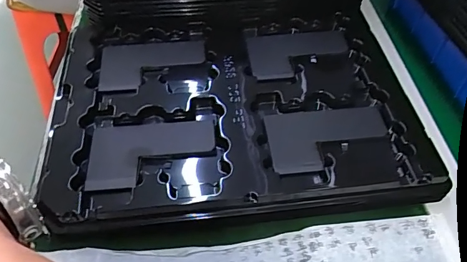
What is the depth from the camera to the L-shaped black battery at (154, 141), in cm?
30.7
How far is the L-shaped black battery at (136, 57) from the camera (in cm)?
37.2
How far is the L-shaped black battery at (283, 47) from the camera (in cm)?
37.8
